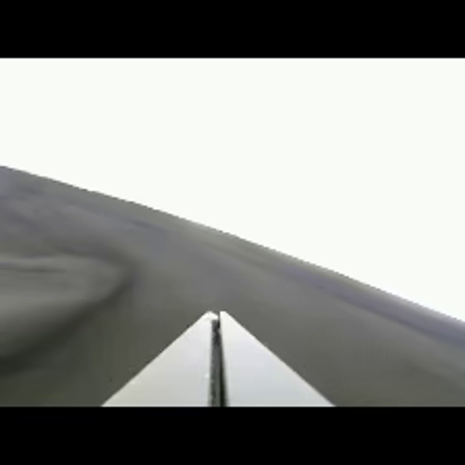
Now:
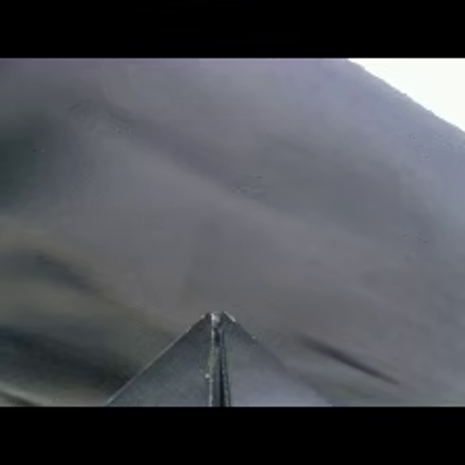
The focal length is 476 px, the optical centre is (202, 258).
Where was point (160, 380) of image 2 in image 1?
on the gripper
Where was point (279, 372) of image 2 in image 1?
on the gripper
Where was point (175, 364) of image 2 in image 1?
on the gripper
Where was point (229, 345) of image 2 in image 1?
on the gripper
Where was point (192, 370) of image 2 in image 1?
on the gripper
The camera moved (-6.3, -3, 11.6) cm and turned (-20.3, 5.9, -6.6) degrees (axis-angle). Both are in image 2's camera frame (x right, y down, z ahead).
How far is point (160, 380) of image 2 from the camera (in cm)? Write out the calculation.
In image 1: it moves with the camera, so can't triangulate
Depth ≈ 11.5 cm
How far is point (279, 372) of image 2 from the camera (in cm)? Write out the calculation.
In image 1: it moves with the camera, so can't triangulate
Depth ≈ 12.1 cm
